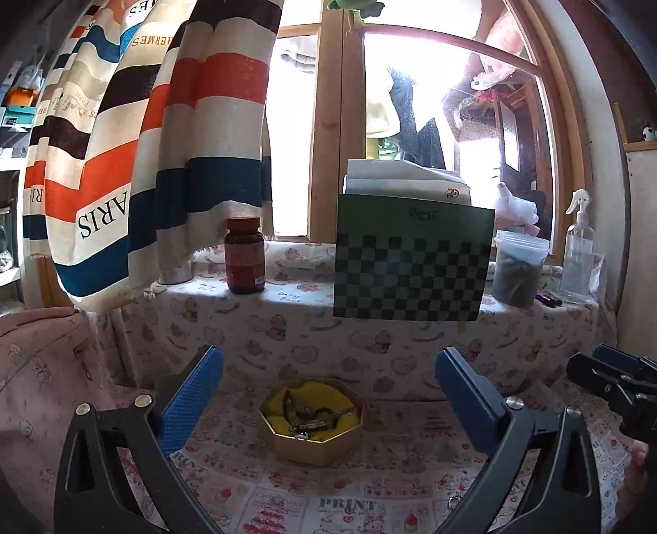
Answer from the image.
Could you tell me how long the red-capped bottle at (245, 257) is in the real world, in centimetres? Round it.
10 centimetres
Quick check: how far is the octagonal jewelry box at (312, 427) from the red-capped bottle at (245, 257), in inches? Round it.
9 inches
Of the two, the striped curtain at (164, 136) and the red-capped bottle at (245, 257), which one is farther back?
The red-capped bottle
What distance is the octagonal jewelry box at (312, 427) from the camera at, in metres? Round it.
0.23 metres
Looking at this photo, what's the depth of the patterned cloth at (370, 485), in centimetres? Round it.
18 centimetres
